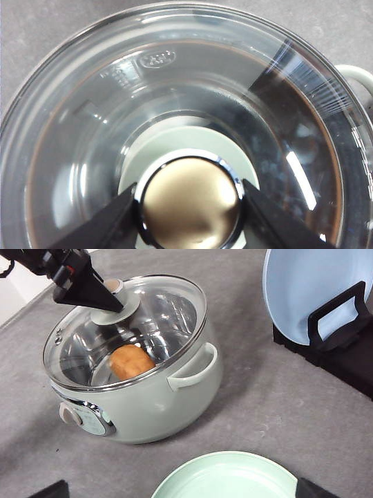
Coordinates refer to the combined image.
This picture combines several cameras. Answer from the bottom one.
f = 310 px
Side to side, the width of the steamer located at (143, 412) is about 22.0 centimetres.
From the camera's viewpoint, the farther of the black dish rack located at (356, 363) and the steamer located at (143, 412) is the black dish rack.
